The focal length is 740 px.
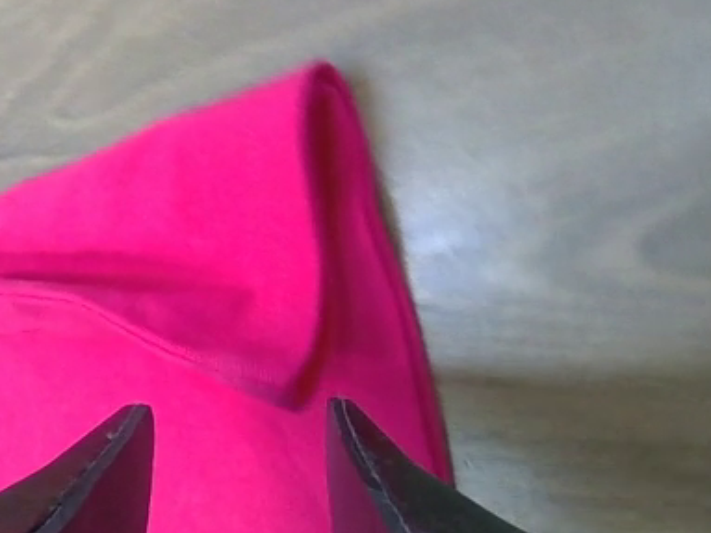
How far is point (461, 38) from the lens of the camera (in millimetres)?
163

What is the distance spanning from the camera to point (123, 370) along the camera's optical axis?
8.34 inches

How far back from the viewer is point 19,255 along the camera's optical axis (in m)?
0.216

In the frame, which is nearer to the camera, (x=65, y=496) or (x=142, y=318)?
(x=65, y=496)

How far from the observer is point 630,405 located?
150 mm

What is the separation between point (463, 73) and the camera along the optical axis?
163mm

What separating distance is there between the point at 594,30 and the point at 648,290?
0.051m

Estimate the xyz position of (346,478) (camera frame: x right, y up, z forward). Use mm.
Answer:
(-1, -31, 106)

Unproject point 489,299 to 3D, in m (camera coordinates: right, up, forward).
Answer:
(0.028, -0.007, 0.162)

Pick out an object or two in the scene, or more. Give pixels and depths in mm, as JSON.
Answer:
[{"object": "t-shirt", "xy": [39, 374], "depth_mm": 230}]

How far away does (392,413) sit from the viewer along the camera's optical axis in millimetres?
170

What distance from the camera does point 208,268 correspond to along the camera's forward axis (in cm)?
18.1

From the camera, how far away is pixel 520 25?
6.18 inches

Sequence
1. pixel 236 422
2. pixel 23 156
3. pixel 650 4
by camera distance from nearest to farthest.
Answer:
pixel 650 4 → pixel 236 422 → pixel 23 156

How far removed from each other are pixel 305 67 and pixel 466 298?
0.204 feet

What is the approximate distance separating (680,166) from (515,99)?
0.112 ft

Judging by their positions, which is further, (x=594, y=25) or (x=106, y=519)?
(x=594, y=25)
